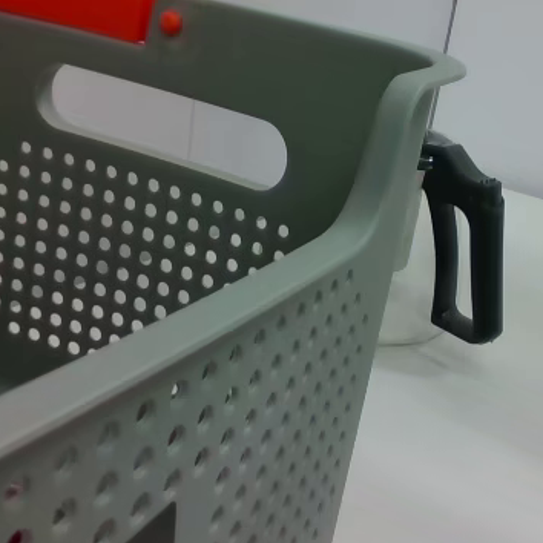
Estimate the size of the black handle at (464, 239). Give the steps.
True size ≈ 10.5 cm
Opposite edges: (464, 149), (464, 339)
Apparent size = 339 - 149 = 190 px
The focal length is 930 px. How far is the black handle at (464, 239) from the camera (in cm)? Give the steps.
Distance = focal length · true size / apparent size = 930 · 10.5 / 190 = 51.4 cm
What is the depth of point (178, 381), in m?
0.180
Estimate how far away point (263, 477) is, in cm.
23.5
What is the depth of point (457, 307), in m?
0.562
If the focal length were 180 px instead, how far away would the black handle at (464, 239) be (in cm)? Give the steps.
Distance = focal length · true size / apparent size = 180 · 10.5 / 190 = 9.9 cm
